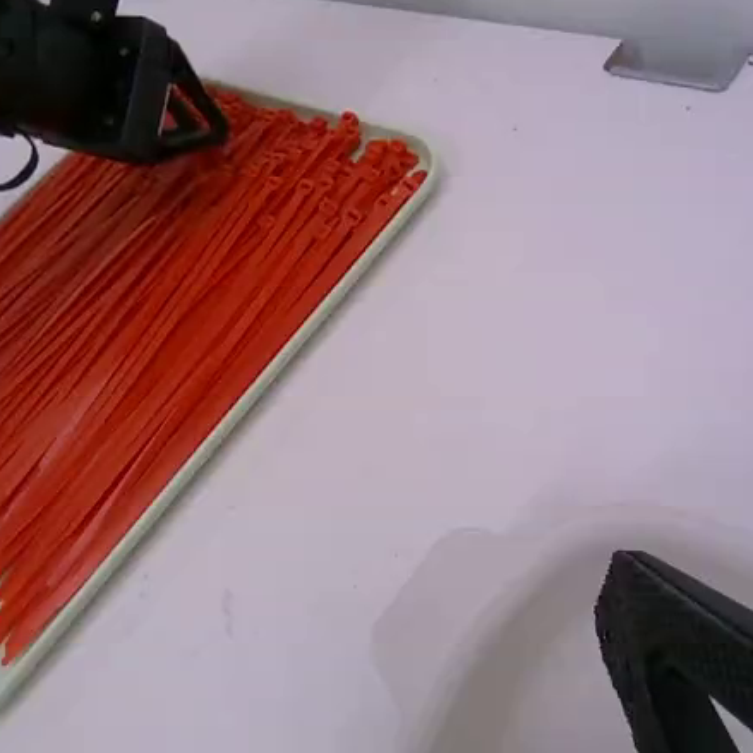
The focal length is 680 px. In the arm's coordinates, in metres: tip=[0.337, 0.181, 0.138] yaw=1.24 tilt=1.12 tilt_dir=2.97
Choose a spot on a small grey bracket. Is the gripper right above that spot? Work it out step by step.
Small grey bracket: at (693, 66)
Going straight down, the gripper lands at: (425, 723)
Offset right in the image ≈ 0.181 m
Offset up in the image ≈ 0.313 m
Image right, in the arm's axes = (cos(yaw), sin(yaw)) = (cos(1.24), sin(1.24)) = (0.325, 0.946)
Image up, in the arm's axes = (-sin(yaw), cos(yaw)) = (-0.946, 0.325)
Move = offset right × image right + offset up × image up = 0.181 × (0.325, 0.946) + 0.313 × (-0.946, 0.325) = (-0.237, 0.273) m
Target = tip + move = (0.337, 0.181) + (-0.237, 0.273) = (0.100, 0.454) m
Length of the move = √((-0.237)² + 0.273²) = 0.362 m
Lined up (within 0.02 m)? 0.362 ≥ 0.02, so no
